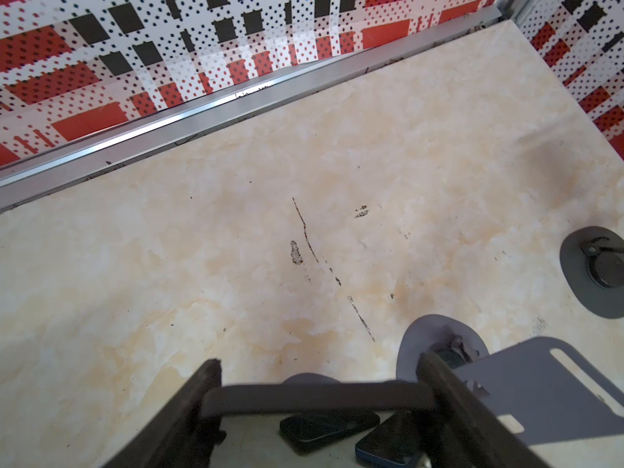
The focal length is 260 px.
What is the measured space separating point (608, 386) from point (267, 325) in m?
0.210

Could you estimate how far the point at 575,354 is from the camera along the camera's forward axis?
0.405 feet

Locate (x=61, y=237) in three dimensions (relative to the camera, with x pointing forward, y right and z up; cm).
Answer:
(24.4, -22.7, -0.3)

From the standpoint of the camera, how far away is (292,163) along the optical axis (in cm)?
26.9

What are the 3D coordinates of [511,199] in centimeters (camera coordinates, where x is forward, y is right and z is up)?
(26.7, 20.9, 3.4)

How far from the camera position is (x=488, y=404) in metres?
0.162

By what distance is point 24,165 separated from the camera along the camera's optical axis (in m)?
0.282

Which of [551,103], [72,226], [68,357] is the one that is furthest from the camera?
[551,103]

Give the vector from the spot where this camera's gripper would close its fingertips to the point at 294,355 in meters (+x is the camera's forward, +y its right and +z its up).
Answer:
(0.131, -0.016, -0.048)

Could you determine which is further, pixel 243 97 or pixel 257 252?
pixel 243 97

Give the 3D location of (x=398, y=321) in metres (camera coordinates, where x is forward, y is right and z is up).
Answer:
(0.235, 0.078, -0.073)

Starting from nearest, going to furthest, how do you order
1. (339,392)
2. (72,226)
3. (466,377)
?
(339,392)
(466,377)
(72,226)

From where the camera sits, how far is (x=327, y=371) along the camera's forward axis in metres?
0.224

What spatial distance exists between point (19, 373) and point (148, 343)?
9.7cm

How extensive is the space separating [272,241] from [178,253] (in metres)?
0.086

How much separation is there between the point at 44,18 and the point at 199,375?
0.287m

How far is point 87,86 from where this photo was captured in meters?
0.262

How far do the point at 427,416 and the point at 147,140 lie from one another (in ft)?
1.095

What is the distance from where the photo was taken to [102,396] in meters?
0.216

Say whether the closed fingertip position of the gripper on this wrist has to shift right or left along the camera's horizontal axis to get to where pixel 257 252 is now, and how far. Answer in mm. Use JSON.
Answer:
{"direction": "left", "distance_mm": 52}

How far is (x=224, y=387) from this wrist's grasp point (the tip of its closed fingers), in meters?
0.035

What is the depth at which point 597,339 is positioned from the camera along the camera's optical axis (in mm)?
237

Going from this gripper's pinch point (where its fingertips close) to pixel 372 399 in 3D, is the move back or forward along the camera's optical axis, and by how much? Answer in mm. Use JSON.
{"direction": "back", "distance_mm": 24}

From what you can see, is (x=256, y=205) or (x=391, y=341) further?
(x=256, y=205)

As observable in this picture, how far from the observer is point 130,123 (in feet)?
0.981

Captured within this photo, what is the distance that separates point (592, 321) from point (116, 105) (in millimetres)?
520

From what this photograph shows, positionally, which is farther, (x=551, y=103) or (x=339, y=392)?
(x=551, y=103)
